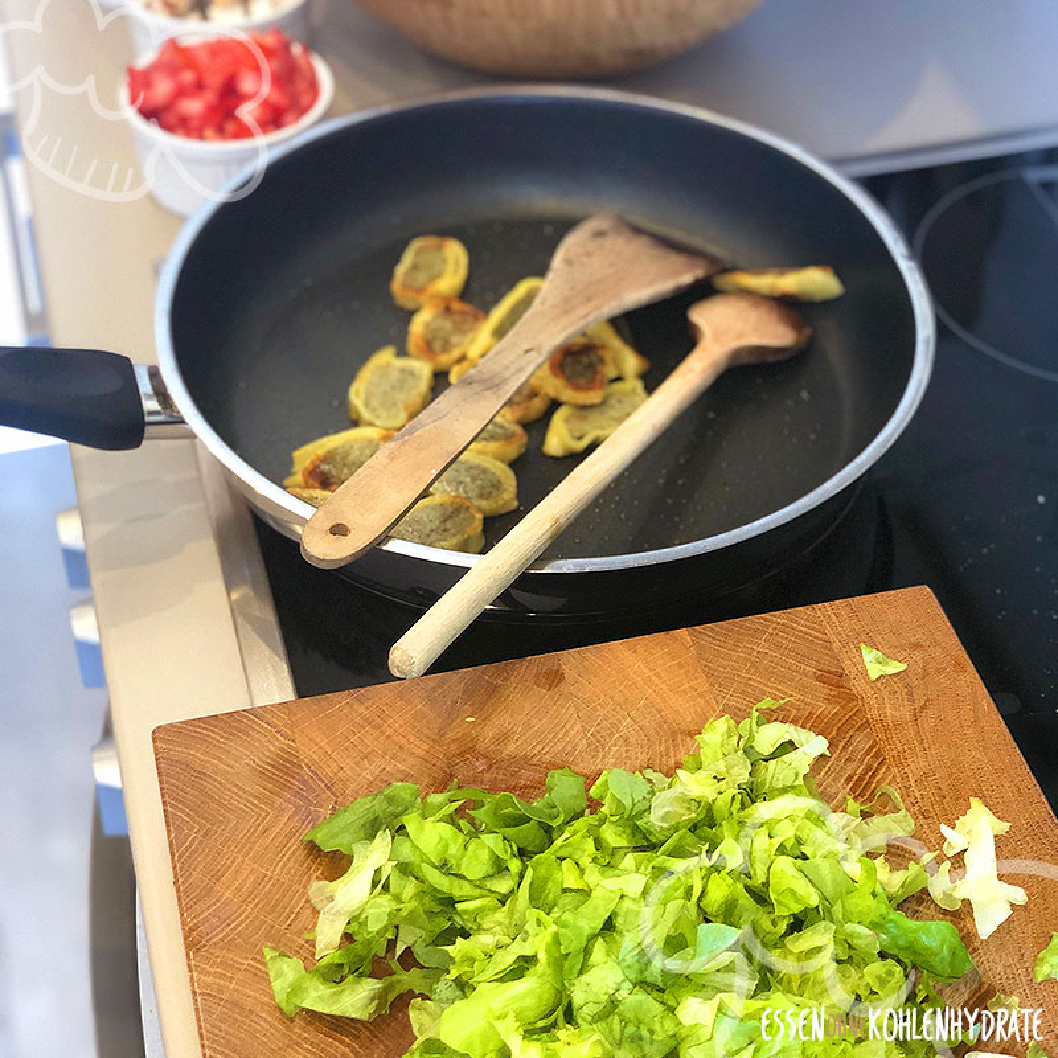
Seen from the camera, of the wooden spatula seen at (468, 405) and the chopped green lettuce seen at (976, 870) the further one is the wooden spatula.
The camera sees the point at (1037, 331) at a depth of 882 mm.
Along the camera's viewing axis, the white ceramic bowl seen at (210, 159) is 860 mm out.
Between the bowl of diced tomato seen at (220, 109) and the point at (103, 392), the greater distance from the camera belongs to the bowl of diced tomato seen at (220, 109).
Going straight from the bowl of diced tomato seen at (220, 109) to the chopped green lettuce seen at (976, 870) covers 493 mm.
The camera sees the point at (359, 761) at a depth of 637 mm.
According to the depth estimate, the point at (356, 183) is 896 mm from the camera.
